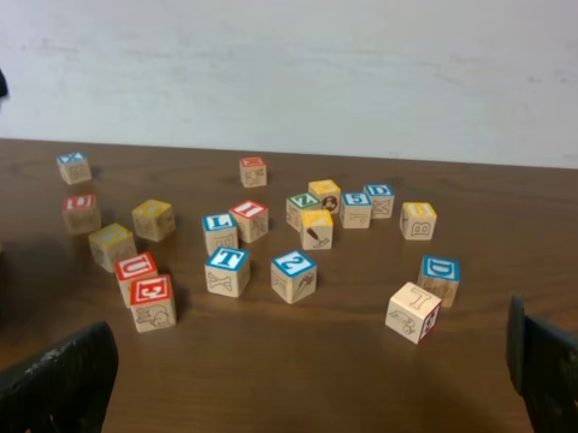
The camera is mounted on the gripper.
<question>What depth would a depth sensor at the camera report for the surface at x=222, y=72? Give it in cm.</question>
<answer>57.0 centimeters.</answer>
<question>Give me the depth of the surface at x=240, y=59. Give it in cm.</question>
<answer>55.8 centimeters.</answer>
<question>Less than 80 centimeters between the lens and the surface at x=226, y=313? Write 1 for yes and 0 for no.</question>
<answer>1</answer>
